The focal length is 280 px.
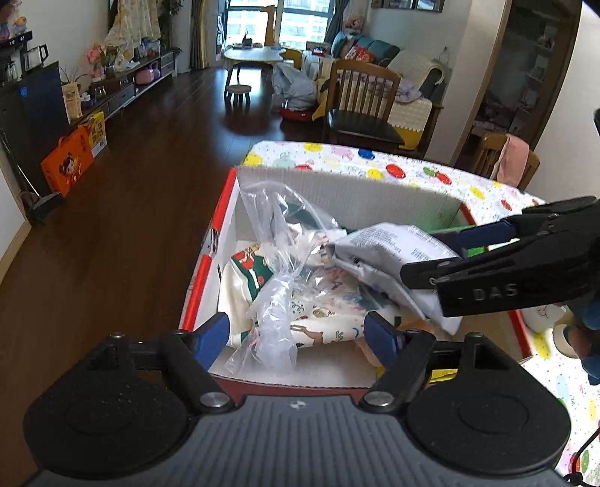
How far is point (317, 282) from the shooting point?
0.249 m

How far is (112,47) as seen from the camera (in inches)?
71.04

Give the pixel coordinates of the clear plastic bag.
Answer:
(277, 299)

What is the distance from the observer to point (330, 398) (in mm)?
58

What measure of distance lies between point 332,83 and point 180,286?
1.422m

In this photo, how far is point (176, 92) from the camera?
277.8 cm

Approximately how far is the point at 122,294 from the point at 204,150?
4.058 ft

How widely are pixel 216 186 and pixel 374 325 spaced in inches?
63.07

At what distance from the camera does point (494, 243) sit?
183 millimetres

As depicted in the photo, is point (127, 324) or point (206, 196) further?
point (206, 196)

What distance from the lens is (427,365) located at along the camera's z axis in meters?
0.072

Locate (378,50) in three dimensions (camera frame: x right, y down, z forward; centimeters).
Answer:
(86.6, -212.7, 235.7)

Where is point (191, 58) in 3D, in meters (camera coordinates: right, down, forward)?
(-1.659, -2.996, 3.422)

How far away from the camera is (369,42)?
2648 millimetres

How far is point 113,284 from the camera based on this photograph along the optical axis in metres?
1.046

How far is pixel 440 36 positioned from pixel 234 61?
6.728 feet

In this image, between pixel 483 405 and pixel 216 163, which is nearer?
pixel 483 405

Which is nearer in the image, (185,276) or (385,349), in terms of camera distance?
(385,349)
